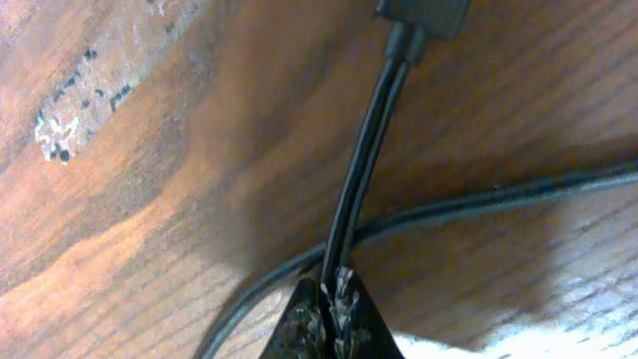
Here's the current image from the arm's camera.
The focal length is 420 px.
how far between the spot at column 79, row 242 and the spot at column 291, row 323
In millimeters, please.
78mm.

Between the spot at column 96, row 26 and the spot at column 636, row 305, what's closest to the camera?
The spot at column 636, row 305.

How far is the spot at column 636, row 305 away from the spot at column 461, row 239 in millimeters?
34mm.

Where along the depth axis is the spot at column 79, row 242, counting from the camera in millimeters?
121mm.

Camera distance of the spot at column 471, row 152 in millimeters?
81mm.

